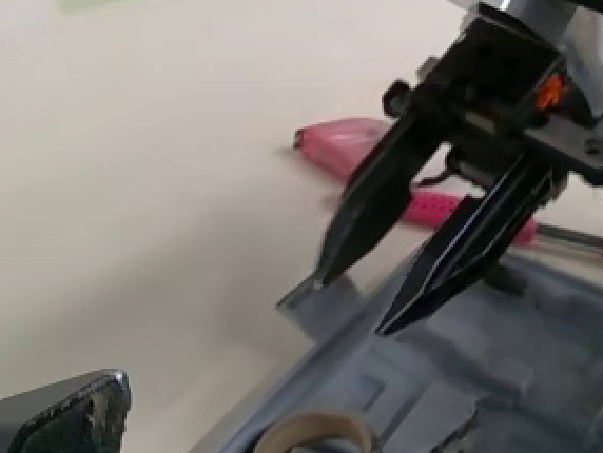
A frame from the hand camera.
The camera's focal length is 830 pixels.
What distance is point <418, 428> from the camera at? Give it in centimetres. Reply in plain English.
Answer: Approximately 27.7 cm.
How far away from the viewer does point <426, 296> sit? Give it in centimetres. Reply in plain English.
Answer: Its depth is about 26.8 cm.
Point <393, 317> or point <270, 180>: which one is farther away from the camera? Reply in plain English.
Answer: That's point <270, 180>.
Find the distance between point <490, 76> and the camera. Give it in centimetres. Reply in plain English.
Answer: It's about 25.9 cm away.
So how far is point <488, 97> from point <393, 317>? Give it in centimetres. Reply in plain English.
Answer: About 7.7 cm.
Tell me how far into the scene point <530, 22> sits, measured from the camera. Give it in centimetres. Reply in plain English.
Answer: 23.0 cm.
